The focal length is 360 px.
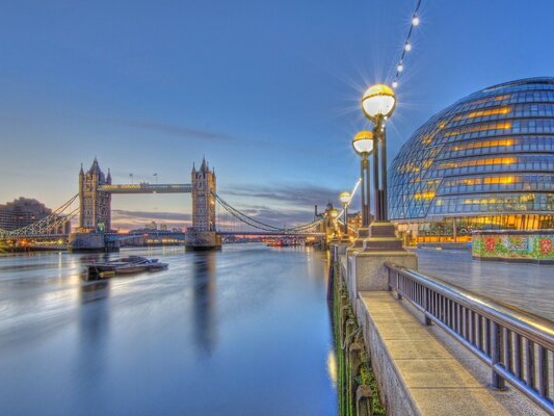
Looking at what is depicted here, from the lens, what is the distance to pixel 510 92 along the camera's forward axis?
73056 mm

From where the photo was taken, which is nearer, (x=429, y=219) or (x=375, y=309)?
(x=375, y=309)

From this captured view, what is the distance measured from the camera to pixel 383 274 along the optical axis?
7.31 meters

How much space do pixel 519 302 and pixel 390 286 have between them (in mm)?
2396

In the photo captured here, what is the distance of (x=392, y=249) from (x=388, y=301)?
4.42ft

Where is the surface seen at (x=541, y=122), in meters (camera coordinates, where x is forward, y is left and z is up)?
(66.31, -48.75, 15.83)

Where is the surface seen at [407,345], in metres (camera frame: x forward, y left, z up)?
(3.92, -1.43, -1.51)

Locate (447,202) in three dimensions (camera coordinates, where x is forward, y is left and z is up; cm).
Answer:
(6969, -3314, 110)

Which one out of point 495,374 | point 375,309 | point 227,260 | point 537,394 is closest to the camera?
point 537,394

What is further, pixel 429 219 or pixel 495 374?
pixel 429 219

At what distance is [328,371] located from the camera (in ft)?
36.9

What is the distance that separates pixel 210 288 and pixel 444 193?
56.2m

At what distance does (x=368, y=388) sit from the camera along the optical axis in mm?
4137

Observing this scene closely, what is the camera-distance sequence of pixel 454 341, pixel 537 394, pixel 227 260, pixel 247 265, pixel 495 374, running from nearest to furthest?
pixel 537 394 < pixel 495 374 < pixel 454 341 < pixel 247 265 < pixel 227 260

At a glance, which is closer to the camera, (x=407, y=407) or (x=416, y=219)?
(x=407, y=407)

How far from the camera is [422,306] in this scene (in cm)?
475

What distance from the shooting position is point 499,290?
8.34 m

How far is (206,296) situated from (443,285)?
23783mm

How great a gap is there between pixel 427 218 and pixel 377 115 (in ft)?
233

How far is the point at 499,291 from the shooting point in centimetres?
817

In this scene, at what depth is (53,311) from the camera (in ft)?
65.9

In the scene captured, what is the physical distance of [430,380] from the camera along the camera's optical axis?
2990 millimetres

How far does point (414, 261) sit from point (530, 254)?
13.2m
